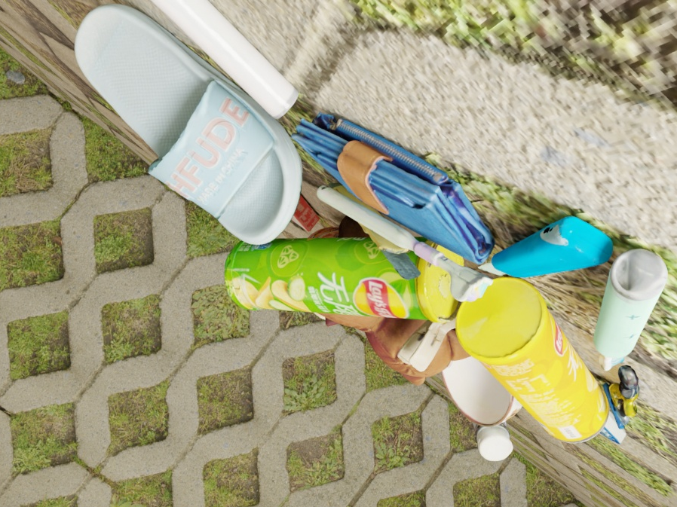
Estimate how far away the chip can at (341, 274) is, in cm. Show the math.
Edge pixels: (225, 268), (449, 283)
True size across the view ≈ 19.8 cm
Apparent size = √((449 - 225)² + (283 - 268)²) = 225 px
Focal length ≈ 690 px
Depth = focal length · true size / apparent size = 690 · 19.8 / 225 = 60.7 cm
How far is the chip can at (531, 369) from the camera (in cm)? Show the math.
Edge pixels: (484, 293), (589, 439)
True size across the view ≈ 15.6 cm
Apparent size = √((589 - 484)² + (439 - 293)²) = 180 px
Depth = focal length · true size / apparent size = 690 · 15.6 / 180 = 59.8 cm
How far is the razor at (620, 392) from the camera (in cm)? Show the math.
Edge pixels: (619, 366), (635, 416)
True size across the view ≈ 4.3 cm
Apparent size = √((635 - 619)² + (416 - 366)²) = 52 px
Depth = focal length · true size / apparent size = 690 · 4.3 / 52 = 57.1 cm
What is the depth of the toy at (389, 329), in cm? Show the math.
Edge pixels: (310, 234), (436, 373)
True size across the view ≈ 19.7 cm
Apparent size = √((436 - 310)² + (373 - 234)²) = 188 px
Depth = focal length · true size / apparent size = 690 · 19.7 / 188 = 72.3 cm
